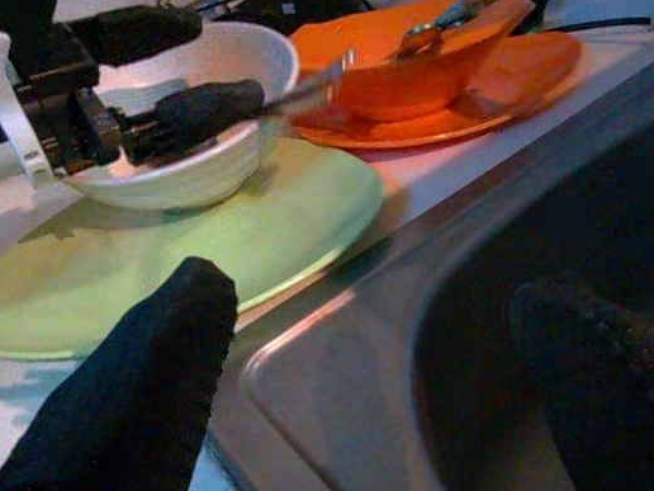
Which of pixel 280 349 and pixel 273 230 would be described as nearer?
pixel 280 349

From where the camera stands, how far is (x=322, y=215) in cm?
25.6

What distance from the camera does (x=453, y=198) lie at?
26.9 centimetres

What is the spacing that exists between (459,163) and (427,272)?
106 mm

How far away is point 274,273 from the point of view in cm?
22.3

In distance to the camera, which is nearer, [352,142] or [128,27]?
[128,27]

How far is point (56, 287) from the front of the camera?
0.260 metres

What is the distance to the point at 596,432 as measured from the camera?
2.93 inches

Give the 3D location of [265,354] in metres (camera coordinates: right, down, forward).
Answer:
(-0.024, 0.043, 0.199)

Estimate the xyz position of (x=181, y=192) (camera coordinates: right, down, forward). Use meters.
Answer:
(-0.073, -0.027, 0.259)

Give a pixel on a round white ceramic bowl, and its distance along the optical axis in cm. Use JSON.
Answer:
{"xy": [213, 171], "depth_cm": 25.4}

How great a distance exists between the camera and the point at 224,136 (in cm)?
25.5

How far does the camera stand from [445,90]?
0.339m

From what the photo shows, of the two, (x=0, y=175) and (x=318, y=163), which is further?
(x=318, y=163)

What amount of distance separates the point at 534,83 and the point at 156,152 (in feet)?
0.811

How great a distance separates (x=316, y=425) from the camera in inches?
6.43

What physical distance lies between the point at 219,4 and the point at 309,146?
0.434m

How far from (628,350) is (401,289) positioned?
0.145m
